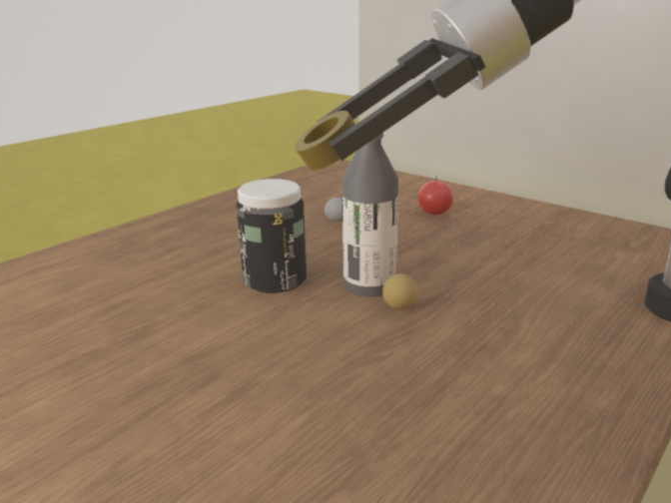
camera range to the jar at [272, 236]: 0.743 m
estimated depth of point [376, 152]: 0.711 m
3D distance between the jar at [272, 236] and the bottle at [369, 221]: 0.120 m
